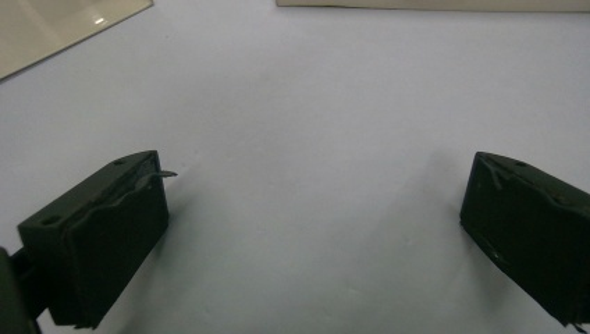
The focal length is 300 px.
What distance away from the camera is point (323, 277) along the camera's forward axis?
0.087m

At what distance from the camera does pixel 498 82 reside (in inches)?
4.51

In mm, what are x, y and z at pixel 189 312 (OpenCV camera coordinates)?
(-29, 40, 83)

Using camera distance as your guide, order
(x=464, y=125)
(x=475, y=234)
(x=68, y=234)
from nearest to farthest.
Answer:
(x=68, y=234), (x=475, y=234), (x=464, y=125)

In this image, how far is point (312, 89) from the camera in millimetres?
112

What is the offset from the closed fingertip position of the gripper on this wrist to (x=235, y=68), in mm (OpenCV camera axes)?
(-32, -45, 2)

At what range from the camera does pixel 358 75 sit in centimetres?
11.5

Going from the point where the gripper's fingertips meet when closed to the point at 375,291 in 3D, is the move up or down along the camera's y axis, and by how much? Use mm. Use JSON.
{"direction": "down", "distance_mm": 28}

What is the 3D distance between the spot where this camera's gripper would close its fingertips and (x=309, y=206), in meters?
0.020

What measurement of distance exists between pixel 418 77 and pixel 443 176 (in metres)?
0.040

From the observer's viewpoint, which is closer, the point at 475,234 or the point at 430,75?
the point at 475,234

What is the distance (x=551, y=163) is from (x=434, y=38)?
6.3 centimetres

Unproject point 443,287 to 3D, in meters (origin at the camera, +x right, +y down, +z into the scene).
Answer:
(0.043, 0.035, 0.086)

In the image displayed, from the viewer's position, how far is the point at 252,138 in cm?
10.4

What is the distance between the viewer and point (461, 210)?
0.307ft

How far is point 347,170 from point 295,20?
7.0 centimetres

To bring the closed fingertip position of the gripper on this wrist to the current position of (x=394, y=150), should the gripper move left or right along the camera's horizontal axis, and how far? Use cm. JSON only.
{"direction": "right", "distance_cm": 2.4}

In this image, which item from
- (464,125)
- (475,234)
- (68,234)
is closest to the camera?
(68,234)

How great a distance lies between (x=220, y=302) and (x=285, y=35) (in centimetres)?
10.0

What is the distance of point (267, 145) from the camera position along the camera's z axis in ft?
0.338

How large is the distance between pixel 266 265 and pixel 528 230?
65mm

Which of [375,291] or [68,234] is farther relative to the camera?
[375,291]

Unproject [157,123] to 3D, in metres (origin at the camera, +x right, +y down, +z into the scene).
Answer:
(-0.048, -0.016, 0.106)

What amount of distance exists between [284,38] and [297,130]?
4.3cm

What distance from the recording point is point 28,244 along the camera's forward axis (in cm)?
5.2

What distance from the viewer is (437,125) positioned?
0.107m

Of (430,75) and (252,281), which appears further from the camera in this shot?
(430,75)
